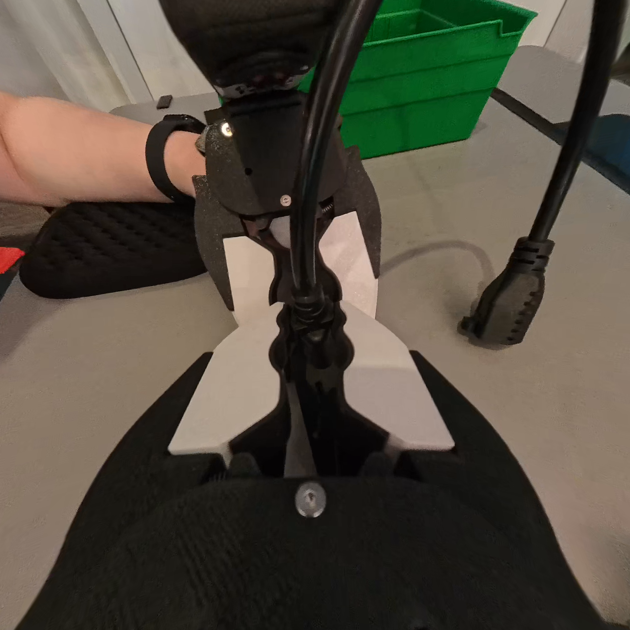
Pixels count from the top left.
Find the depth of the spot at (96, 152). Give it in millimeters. 229 mm
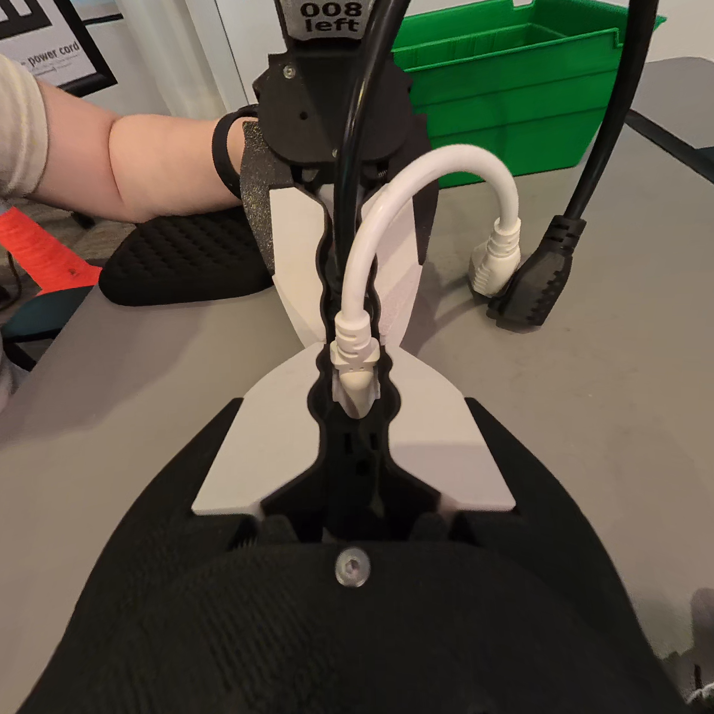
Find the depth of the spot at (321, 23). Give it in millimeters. 124 mm
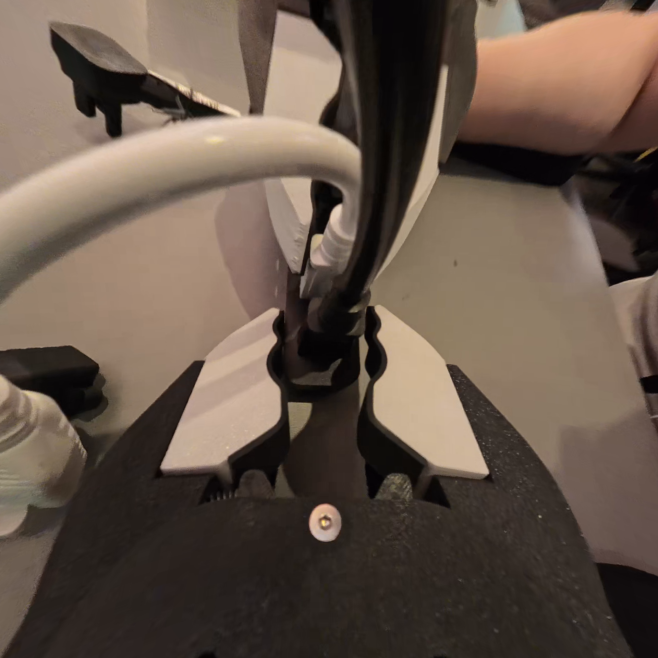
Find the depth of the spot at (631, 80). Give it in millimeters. 235 mm
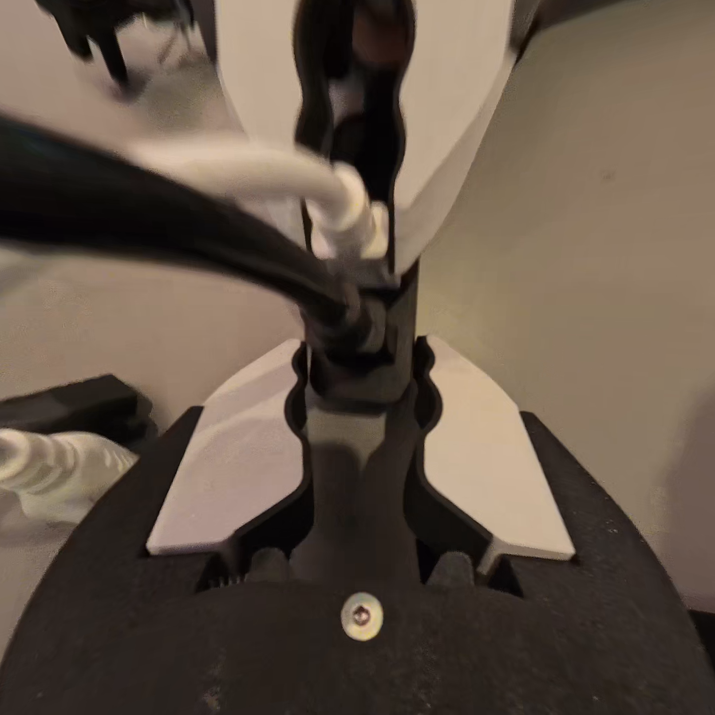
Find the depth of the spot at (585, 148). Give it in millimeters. 170 mm
